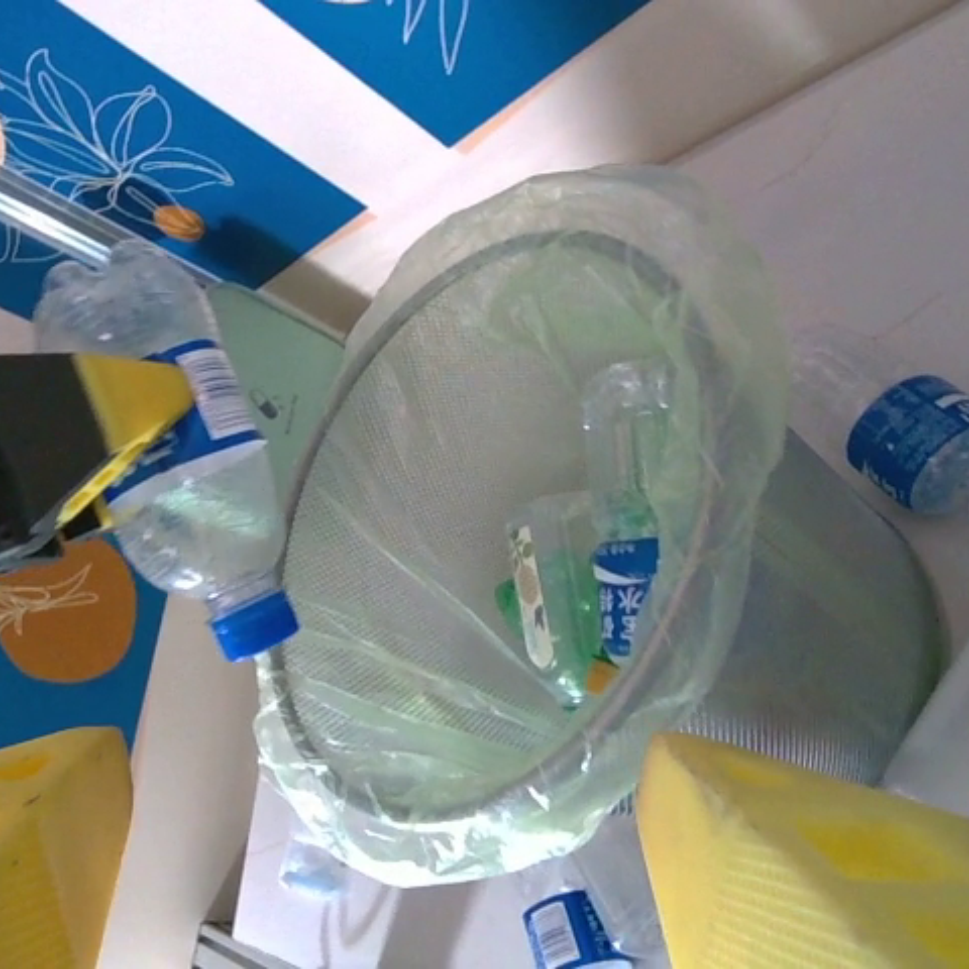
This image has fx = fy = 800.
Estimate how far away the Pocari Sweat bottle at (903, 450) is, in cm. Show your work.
Physical size ≈ 6.7 cm
Endpoints: (883, 491), (940, 377)
Size in the image = √((940 − 883)² + (491 − 377)²) = 127 px
Depth = focal length × physical size / size in the image = 800 × 6.7 / 127 = 42.2 cm
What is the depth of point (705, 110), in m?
0.673
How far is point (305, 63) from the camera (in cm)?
69.1
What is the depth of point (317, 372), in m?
0.953
